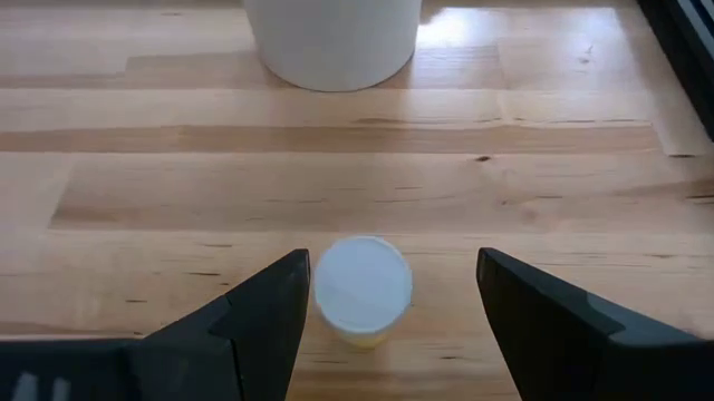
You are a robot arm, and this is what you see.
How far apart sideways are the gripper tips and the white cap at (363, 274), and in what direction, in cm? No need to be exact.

1cm left

